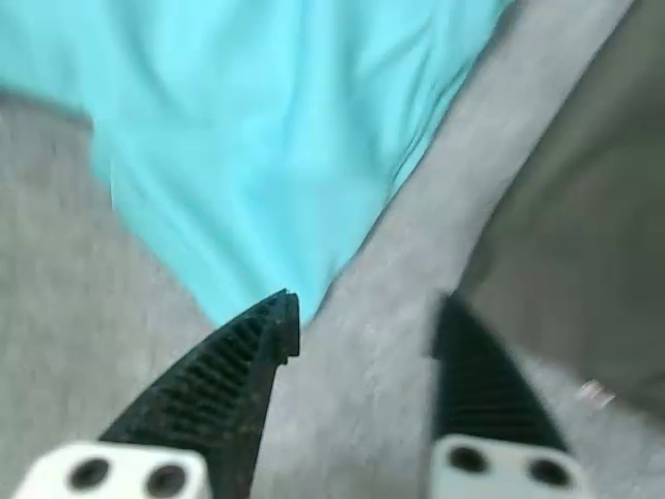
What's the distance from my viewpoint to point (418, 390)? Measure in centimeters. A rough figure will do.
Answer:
24 cm
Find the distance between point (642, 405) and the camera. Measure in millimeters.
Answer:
219 mm
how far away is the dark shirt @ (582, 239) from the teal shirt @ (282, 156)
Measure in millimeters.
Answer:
131 mm
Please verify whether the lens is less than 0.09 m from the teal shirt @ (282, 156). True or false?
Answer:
False
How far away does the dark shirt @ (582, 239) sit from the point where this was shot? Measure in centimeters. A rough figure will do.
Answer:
20 cm
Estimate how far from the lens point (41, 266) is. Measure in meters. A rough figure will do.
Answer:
0.22 m
